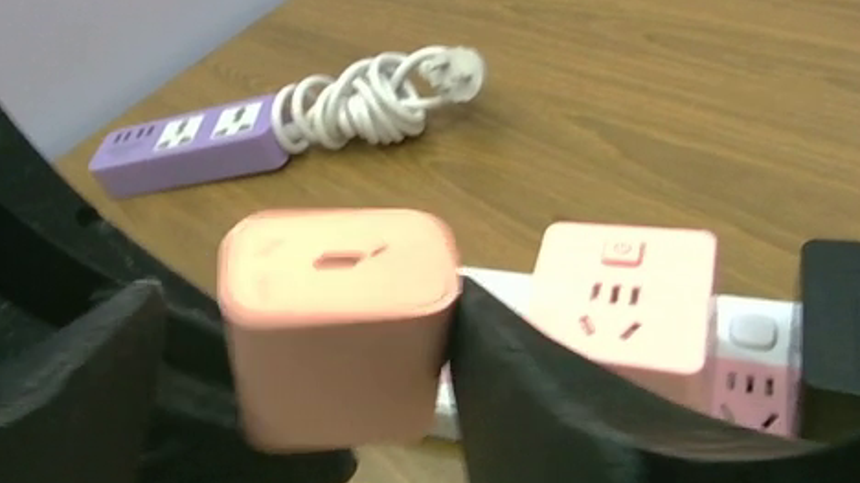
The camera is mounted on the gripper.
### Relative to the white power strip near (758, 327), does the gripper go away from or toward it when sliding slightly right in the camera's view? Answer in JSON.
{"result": "toward"}

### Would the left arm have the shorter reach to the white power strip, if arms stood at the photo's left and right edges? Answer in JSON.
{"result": "no"}

